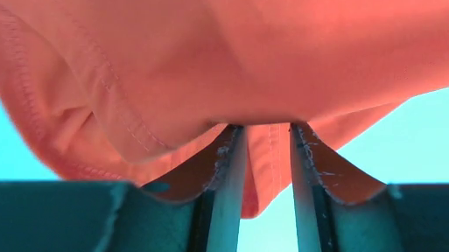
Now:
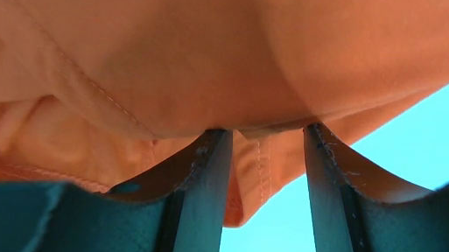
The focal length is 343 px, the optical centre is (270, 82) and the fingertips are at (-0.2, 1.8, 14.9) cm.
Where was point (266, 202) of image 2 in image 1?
[277, 193]
